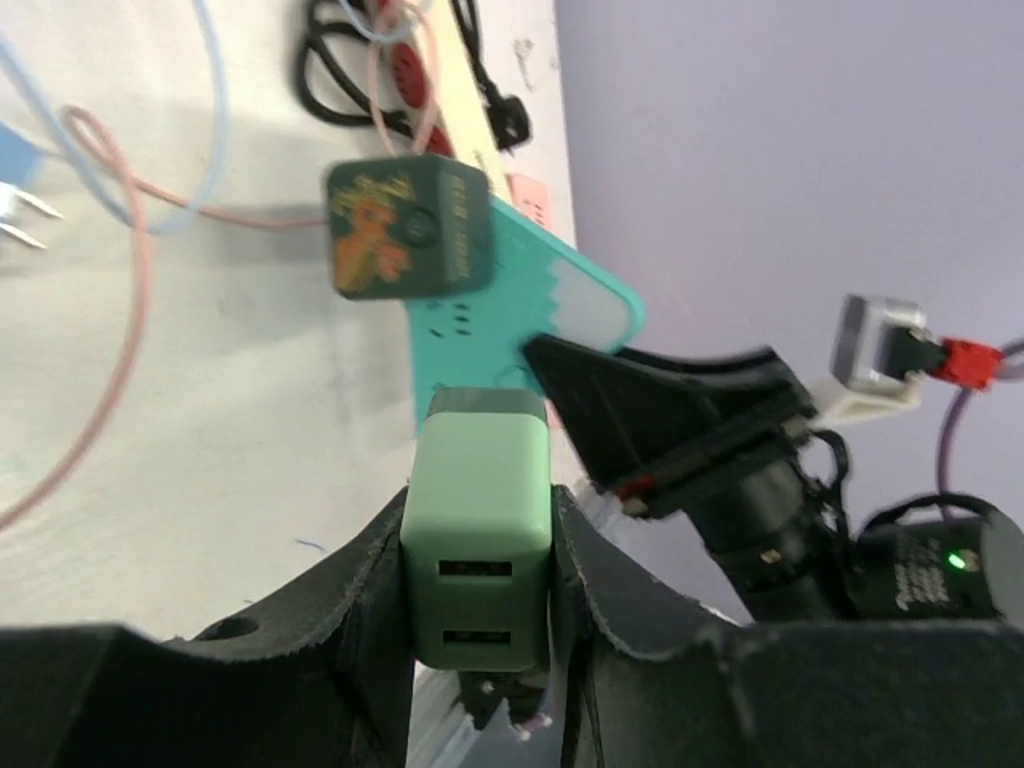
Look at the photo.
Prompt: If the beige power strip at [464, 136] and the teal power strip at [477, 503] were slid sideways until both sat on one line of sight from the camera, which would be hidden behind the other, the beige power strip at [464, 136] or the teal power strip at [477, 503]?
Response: the beige power strip

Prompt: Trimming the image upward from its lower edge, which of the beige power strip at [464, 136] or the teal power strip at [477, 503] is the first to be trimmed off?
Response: the teal power strip

